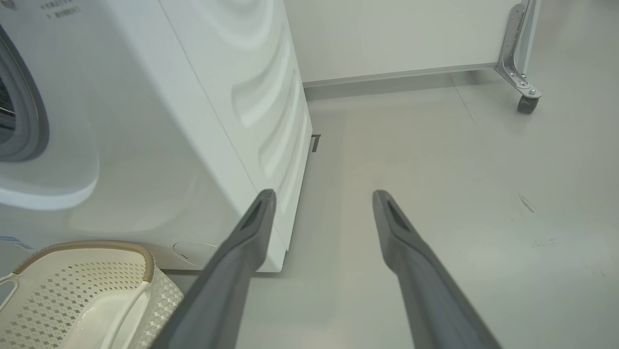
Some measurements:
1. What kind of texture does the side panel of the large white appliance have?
It has raised, wavy ridges moulded into it.
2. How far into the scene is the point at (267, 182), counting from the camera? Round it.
The point at (267, 182) sits about 0.40m away.
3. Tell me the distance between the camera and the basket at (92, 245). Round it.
Roughly 0.40m from the viewpoint.
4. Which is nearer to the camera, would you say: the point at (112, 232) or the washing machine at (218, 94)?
The washing machine at (218, 94) sits closer.
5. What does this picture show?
Two dark gripper fingers point over a smooth pale floor, with a white front-loading washing machine and a cream basket on the left and a white panel with a wheeled foot at the back.
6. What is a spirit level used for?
It is used to check whether a surface is perfectly horizontal or vertical.
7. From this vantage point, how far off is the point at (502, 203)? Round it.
Estimated at 0.48m.
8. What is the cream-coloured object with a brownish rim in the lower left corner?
It is a plastic basket.
